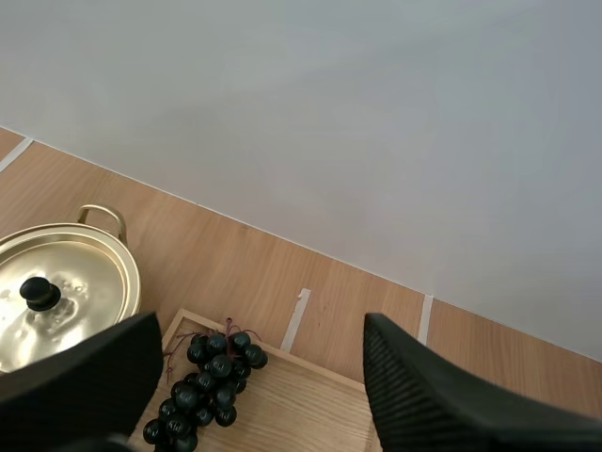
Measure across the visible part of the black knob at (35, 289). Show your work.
True size: about 3.3 cm
Edge pixels: (26, 280), (52, 306)
Size in the image = sqrt((52 - 26)^2 + (306 - 280)^2) = 37 px
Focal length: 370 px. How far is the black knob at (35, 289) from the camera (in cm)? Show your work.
Distance = focal length * true size / size in the image = 370 * 3.3 / 37 = 33.0 cm
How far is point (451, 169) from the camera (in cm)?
32.7
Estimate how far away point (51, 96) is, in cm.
43.1
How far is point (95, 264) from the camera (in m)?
0.38
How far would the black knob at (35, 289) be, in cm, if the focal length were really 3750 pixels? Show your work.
Distance = focal length * true size / size in the image = 3750 * 3.3 / 37 = 334.5 cm
